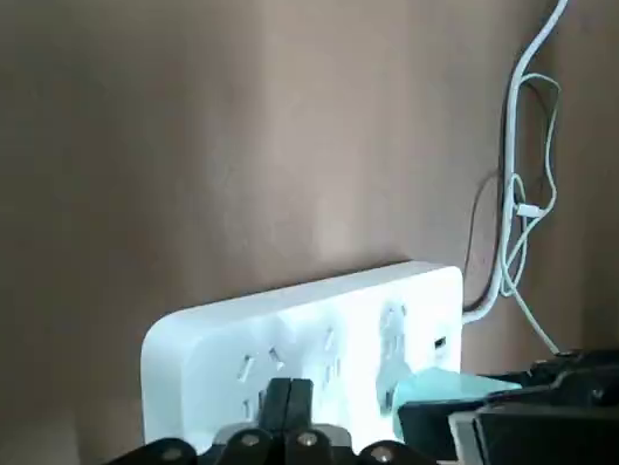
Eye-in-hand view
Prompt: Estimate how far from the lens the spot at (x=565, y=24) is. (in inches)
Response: 19.0 inches.

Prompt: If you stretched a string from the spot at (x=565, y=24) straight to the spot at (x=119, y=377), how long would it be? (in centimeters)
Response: 54.5 centimeters.

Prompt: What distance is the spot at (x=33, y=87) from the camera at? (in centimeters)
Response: 12.5 centimeters.

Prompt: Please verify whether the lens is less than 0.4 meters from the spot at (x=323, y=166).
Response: Yep.

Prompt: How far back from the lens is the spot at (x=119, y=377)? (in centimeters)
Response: 14.4 centimeters.

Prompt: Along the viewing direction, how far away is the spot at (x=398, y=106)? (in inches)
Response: 10.1 inches.

